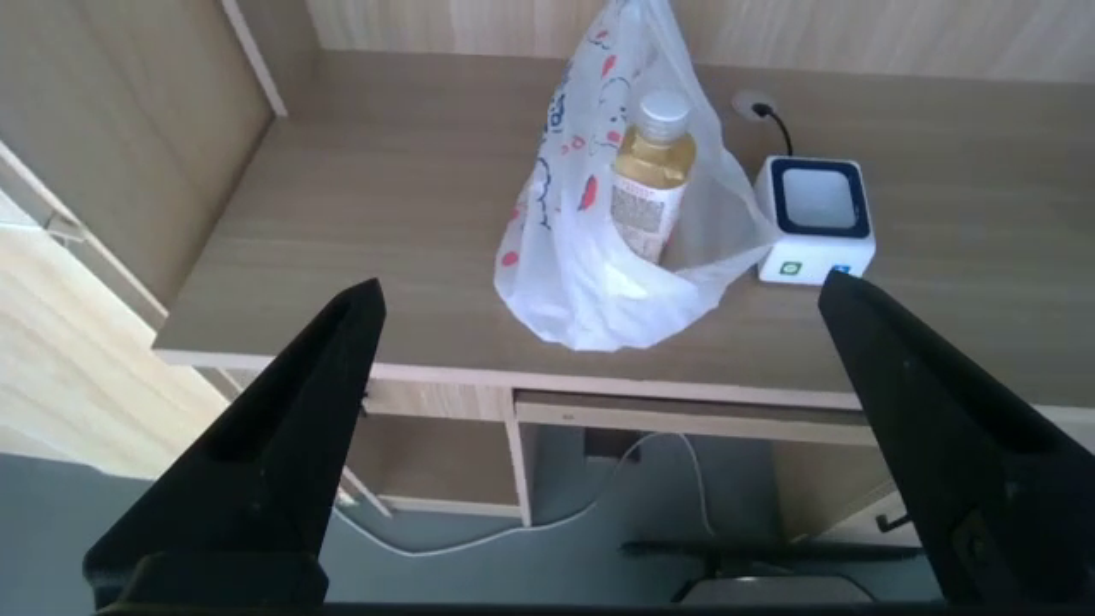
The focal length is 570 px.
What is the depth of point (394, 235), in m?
0.577
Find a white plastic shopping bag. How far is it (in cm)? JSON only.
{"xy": [599, 238], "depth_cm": 41.2}
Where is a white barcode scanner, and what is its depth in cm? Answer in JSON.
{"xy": [815, 214], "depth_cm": 51.6}
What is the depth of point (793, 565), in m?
1.063
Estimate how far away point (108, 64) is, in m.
0.468
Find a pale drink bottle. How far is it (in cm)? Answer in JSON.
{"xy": [647, 173], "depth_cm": 44.0}
